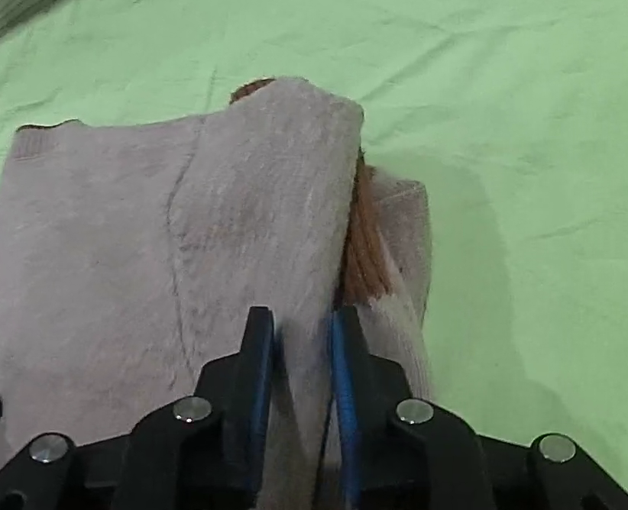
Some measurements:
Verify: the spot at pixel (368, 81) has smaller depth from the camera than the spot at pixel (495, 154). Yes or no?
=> No.
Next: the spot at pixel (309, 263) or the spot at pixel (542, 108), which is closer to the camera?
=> spot at pixel (309, 263)
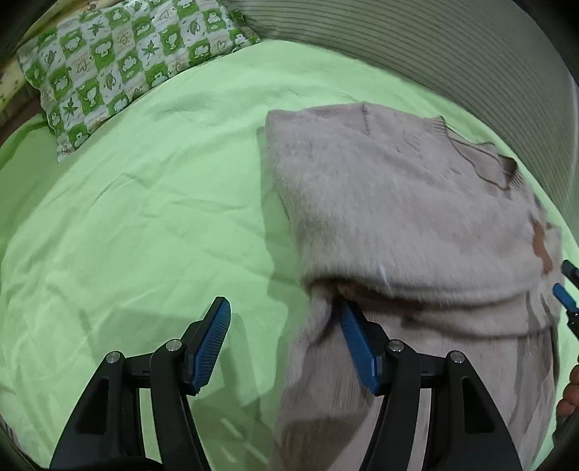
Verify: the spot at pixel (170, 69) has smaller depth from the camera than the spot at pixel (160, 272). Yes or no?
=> No.
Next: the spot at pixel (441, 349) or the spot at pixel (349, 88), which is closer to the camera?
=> spot at pixel (441, 349)
